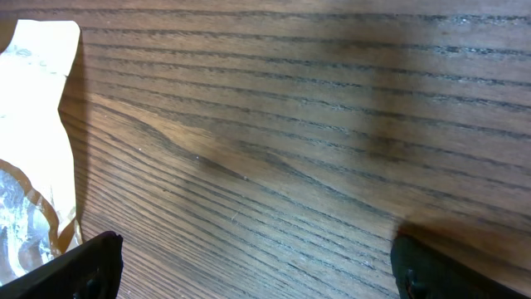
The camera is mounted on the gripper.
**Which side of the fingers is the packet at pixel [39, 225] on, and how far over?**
Maybe 4.9 in left.

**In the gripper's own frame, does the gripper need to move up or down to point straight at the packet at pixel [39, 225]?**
The gripper should go down.

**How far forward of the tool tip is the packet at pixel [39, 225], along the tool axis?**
1.7 in from the fingertips.

